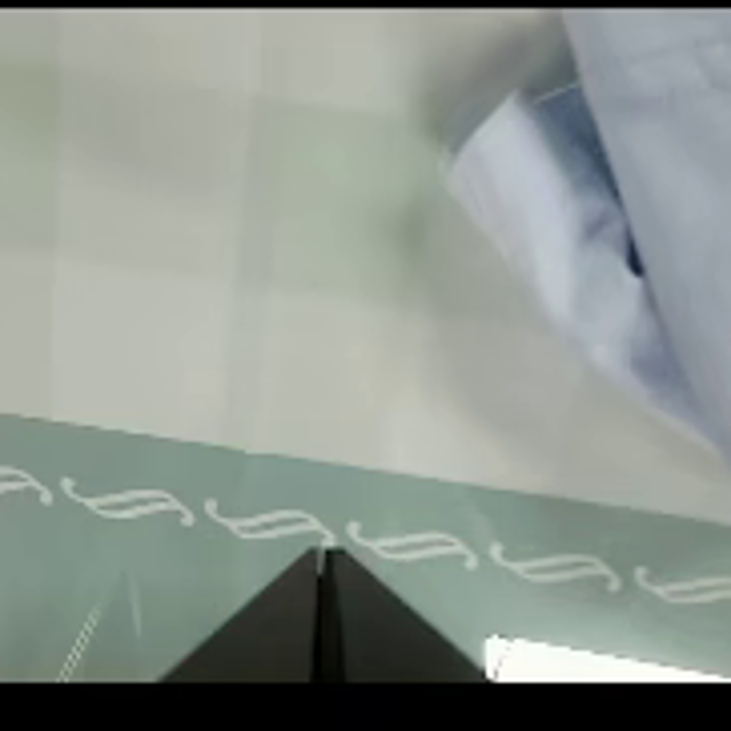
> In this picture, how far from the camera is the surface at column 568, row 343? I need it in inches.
Roughly 8.7 in.
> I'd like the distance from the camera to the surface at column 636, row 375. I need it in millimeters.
Roughly 216 mm.
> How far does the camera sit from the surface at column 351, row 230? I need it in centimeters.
Roughly 21.3 cm.
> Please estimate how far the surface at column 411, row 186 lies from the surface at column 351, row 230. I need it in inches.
Roughly 0.7 in.
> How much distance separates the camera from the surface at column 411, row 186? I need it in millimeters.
Roughly 209 mm.
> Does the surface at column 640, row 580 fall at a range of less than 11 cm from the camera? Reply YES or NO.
NO.
